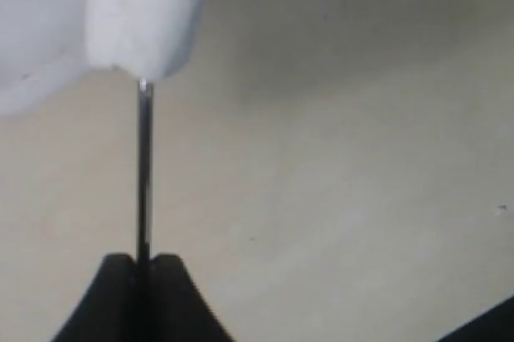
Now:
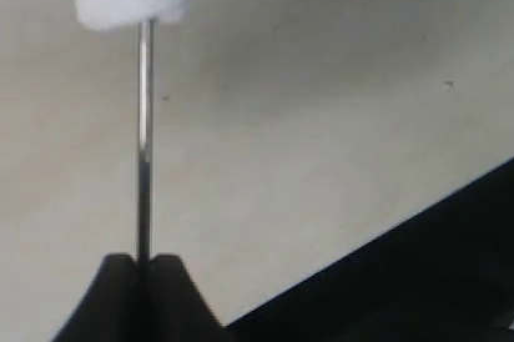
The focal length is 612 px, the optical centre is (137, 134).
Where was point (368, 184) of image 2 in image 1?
[435, 295]
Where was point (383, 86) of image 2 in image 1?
[445, 214]
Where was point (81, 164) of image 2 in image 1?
hidden
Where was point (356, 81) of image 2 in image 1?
[420, 213]
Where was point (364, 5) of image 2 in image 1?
[425, 153]
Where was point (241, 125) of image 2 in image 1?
[318, 255]
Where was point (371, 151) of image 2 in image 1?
[436, 268]
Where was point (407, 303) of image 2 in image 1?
out of view
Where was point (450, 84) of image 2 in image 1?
[508, 207]
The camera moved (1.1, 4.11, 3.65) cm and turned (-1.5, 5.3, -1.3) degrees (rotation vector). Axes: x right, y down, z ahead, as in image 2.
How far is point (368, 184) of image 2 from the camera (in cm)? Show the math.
Match in image 1: (435, 295)
Lens distortion: small
With the camera's turn undone = (435, 295) rotated by (1.5, -5.3, 1.3) degrees = (363, 278)
Shift in y = 278 - 184 = 94 px
Pixels from centre = 278 - 134 = 144 px
Depth = (focal length × move down - pixels from centre × move ahead) / shift = (612 × 4.11 - 144 × 3.65) / 94 = (2515.32 - 525.6) / 94 = 1989.72 / 94 = 21.2 cm
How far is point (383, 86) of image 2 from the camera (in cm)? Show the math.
Match in image 1: (445, 214)
Lens distortion: small
With the camera's turn undone = (445, 214) rotated by (1.5, -5.3, 1.3) degrees = (375, 201)
Shift in y = 201 - 86 = 115 px
Pixels from centre = 201 - 134 = 67 px
Depth = (focal length × move down - pixels from centre × move ahead) / shift = (612 × 4.11 - 67 × 3.65) / 115 = (2515.32 - 244.55) / 115 = 2270.77 / 115 = 19.7 cm
